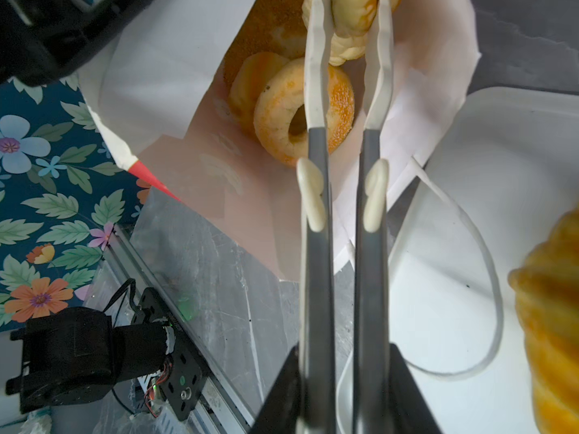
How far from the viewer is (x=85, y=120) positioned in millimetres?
580

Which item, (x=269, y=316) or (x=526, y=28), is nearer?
(x=526, y=28)

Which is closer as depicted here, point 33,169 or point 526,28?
point 526,28

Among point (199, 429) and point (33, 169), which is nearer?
point (199, 429)

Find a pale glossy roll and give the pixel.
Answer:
(351, 5)

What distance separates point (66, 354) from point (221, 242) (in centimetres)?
18.3

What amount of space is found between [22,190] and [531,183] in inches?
29.48

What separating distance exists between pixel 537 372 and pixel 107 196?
0.735 m

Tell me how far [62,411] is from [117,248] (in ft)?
0.988

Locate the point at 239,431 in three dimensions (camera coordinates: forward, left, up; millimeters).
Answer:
(334, 51, -225)

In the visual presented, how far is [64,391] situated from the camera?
331mm

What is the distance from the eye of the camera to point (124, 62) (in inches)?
5.46

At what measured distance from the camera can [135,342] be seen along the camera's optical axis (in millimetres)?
403

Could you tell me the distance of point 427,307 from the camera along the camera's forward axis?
0.696 ft

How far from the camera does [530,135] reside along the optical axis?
0.584 feet

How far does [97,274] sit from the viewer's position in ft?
2.237

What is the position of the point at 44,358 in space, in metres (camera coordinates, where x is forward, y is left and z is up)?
(0.337, 0.239, -0.132)

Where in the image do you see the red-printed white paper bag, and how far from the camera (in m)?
(171, 63), 0.147 m

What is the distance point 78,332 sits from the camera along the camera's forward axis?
35.8 centimetres
